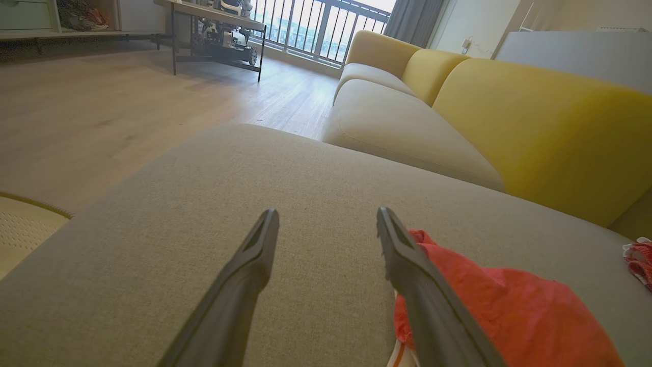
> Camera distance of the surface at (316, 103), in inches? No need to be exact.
around 87 inches
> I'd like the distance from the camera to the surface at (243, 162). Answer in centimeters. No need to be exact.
around 36 centimeters
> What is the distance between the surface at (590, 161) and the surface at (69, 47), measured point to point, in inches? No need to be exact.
around 119 inches
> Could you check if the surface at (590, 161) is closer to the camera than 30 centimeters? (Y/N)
N
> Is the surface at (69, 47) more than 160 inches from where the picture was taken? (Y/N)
N
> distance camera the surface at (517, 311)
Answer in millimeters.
around 211 millimeters
